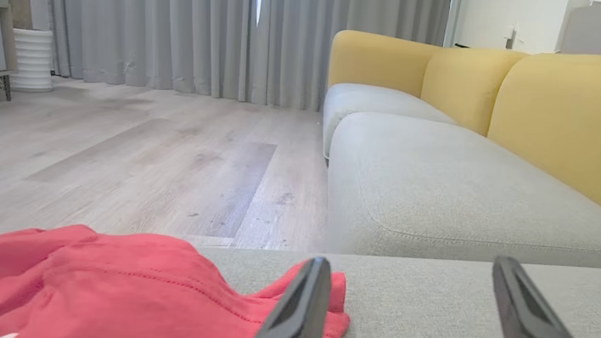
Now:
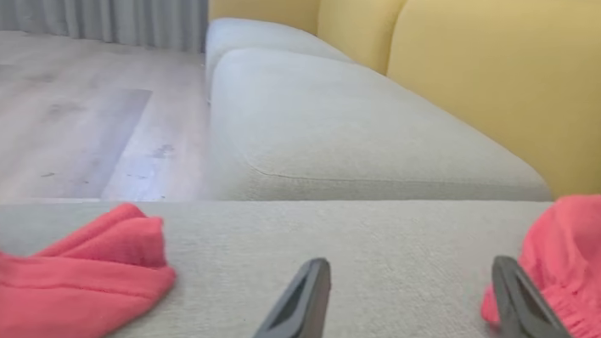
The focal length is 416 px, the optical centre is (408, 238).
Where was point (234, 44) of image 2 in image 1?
[352, 108]
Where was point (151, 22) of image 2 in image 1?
[278, 85]
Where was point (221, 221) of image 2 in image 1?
[372, 275]
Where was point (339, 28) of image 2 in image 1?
[443, 92]
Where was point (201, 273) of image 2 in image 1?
[365, 320]
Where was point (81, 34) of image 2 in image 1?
[220, 94]
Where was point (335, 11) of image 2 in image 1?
[440, 77]
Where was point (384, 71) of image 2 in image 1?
[486, 133]
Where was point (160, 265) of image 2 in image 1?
[340, 311]
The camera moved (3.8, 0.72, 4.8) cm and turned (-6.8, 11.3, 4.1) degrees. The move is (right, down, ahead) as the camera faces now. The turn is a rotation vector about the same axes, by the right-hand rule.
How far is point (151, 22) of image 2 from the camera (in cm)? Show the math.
Match in image 1: (278, 85)
Lens distortion: too large to triangulate
Depth by eye ≈ 283.1 cm
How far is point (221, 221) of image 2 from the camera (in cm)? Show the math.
Match in image 1: (372, 275)
Lens distortion: small
Corrected for the turn = (372, 275) rotated by (6.8, -11.3, -4.1) degrees = (288, 231)
Parallax in x = 288 - 221 = 67 px
Pixels from centre = 288 - 408 = -120 px
Depth = (focal length × move right - pixels from centre × move ahead) / parallax = (416 × 3.8 - (-120) × 4.8) / 67 = (1580.8 - (-576)) / 67 = 2156.8 / 67 = 32.2 cm
